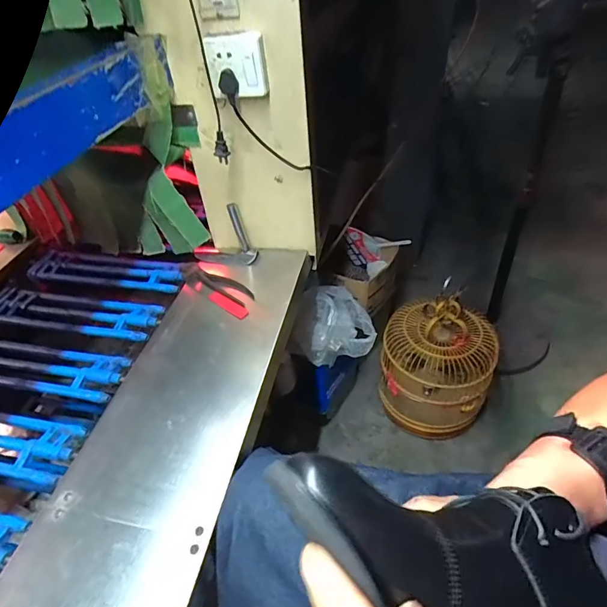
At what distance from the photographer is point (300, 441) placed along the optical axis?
4.532 ft

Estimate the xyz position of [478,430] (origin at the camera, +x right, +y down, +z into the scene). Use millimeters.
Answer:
(576, 419, 1369)

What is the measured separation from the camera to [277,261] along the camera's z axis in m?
0.90

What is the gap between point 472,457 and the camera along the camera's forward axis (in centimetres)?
132.5

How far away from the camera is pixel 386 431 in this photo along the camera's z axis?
1.39 meters

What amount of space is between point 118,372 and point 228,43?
582mm

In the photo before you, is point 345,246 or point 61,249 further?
point 345,246

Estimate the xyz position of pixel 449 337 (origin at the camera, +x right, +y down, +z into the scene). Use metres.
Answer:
(0.427, 0.100, 1.216)

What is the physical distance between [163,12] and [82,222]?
523mm

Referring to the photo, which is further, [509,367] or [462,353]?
[509,367]

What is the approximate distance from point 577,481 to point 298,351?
872 millimetres

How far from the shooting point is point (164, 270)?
971mm

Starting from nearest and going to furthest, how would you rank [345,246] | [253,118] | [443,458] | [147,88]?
[147,88] < [253,118] < [443,458] < [345,246]

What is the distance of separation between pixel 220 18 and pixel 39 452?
72.0 cm

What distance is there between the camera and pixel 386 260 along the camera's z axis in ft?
5.06

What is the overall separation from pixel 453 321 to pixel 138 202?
89.2cm

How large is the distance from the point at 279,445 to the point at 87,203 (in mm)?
913

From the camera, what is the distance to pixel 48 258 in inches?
41.10

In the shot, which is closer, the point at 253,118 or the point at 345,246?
the point at 253,118

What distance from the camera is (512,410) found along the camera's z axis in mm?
1413

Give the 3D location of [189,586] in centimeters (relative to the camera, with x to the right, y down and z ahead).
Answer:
(-12.8, 31.9, 46.7)

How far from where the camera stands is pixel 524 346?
1.77 m

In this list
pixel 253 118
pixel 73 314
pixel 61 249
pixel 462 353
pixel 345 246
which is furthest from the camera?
pixel 345 246
